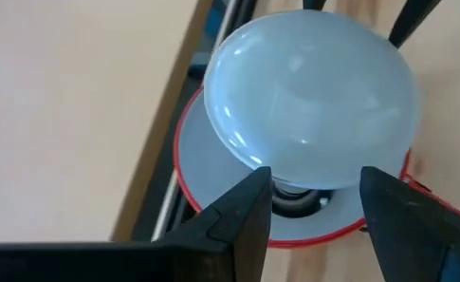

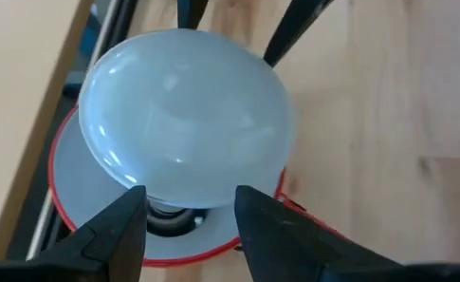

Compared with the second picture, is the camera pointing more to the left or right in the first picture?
left
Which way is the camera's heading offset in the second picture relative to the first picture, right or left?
right
